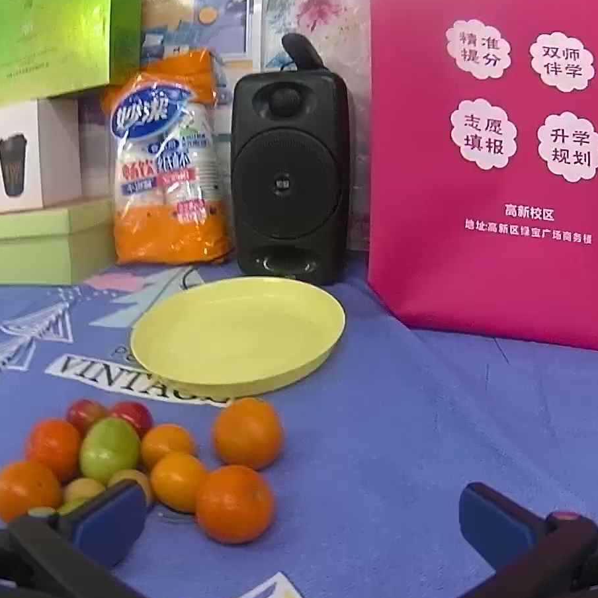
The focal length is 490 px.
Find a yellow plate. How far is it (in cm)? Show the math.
Location: (237, 336)
Edges: (136, 358), (344, 316)
Apparent span = sqrt((344 - 136)**2 + (358 - 316)**2) = 212 px
Real span ~ 18.0 cm
Distance from the camera = focal length * real span / apparent span = 490 * 18.0 / 212 = 41.6 cm
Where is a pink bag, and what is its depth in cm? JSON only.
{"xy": [517, 213], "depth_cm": 41.2}
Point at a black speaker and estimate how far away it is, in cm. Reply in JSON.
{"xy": [289, 118], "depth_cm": 46.1}
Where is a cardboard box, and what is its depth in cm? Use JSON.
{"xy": [54, 28], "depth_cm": 46.4}
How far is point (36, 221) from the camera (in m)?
0.51
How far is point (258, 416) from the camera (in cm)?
29.1
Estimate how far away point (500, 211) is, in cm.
41.5
